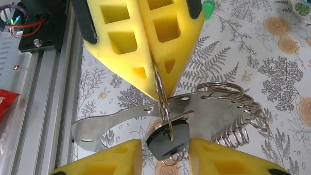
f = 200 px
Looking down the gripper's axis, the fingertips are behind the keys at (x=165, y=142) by one centimetre.
